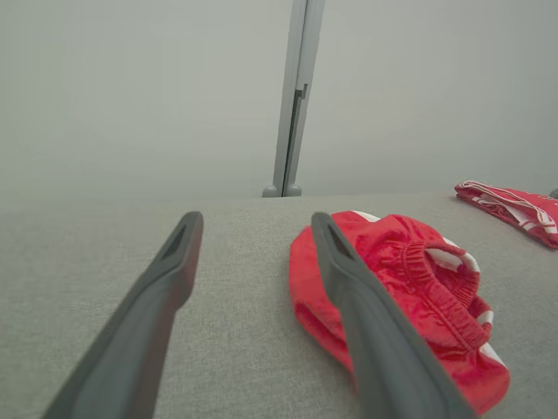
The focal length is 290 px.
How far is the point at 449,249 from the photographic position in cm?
23.4

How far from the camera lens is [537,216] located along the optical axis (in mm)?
409

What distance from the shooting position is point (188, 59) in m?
0.556

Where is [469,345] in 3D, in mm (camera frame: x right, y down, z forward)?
(128, 92, 193)

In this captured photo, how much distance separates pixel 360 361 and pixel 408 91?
0.789 meters

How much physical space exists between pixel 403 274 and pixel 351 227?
0.057m

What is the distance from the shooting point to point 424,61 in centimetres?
68.2

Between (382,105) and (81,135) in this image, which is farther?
(382,105)

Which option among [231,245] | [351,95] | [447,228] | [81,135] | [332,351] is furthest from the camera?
[351,95]

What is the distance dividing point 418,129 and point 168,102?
2.128 feet

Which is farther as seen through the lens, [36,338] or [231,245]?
[231,245]

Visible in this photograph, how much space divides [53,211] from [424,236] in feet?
1.516

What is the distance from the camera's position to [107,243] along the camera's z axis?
0.319 metres

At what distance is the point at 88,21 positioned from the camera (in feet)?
1.573

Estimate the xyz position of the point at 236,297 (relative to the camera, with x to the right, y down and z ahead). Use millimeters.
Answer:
(-41, 83, 268)

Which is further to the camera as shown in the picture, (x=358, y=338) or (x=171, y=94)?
(x=171, y=94)

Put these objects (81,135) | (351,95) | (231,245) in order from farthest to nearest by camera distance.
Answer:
(351,95), (81,135), (231,245)

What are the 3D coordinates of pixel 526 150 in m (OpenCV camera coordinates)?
(0.808, -0.192, 0.924)

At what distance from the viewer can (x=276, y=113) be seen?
66.1 centimetres

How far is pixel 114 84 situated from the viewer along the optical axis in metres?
0.544

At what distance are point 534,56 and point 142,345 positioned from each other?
1.094m

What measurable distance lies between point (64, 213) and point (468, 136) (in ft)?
3.263

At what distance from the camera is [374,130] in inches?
29.45
